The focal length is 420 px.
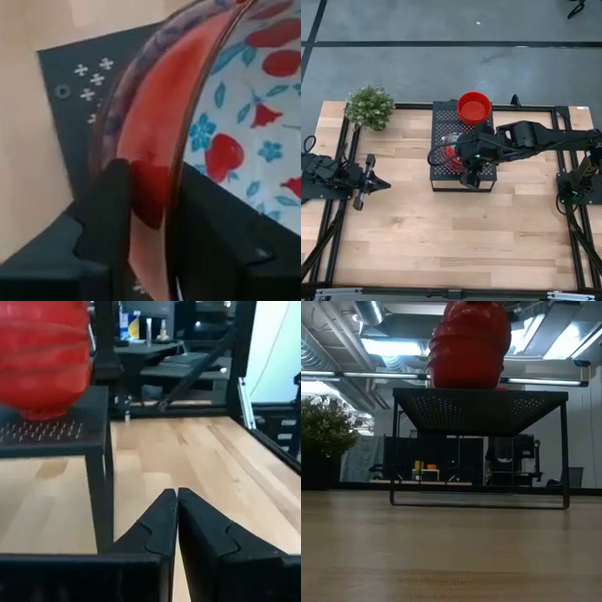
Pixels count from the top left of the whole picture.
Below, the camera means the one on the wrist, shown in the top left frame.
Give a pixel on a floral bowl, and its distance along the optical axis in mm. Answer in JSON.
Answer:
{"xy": [299, 106], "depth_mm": 174}

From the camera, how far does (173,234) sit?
0.315ft

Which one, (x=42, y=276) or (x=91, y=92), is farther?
(x=91, y=92)

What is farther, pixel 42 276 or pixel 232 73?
pixel 232 73

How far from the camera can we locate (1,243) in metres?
0.370

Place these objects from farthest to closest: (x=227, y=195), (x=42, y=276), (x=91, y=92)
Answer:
(x=91, y=92) > (x=227, y=195) > (x=42, y=276)

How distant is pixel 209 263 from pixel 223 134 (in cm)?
9.6

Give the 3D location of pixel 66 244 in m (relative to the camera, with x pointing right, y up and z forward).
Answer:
(-0.013, -0.014, 0.064)

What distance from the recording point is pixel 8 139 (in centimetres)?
38.6

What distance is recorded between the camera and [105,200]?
3.18 inches

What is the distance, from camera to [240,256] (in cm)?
6.6

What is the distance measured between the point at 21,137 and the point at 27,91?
4.6 centimetres

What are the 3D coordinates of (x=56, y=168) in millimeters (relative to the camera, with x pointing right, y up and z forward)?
(-89, -16, 389)

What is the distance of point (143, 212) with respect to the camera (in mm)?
101

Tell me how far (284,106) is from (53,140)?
10.36 inches

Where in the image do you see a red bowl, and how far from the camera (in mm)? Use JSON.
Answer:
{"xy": [148, 131], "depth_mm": 106}

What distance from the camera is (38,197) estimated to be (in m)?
0.382

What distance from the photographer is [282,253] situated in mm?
67
